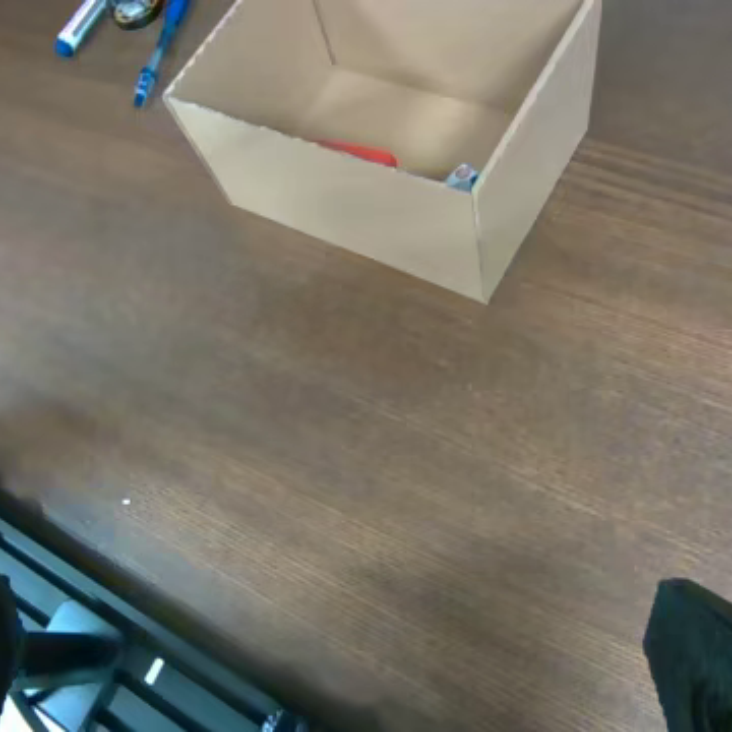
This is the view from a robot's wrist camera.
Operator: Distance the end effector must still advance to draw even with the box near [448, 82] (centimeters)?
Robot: Around 39.9 centimetres
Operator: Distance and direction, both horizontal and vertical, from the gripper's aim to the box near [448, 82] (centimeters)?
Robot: Right: 7.1 centimetres and up: 6.0 centimetres
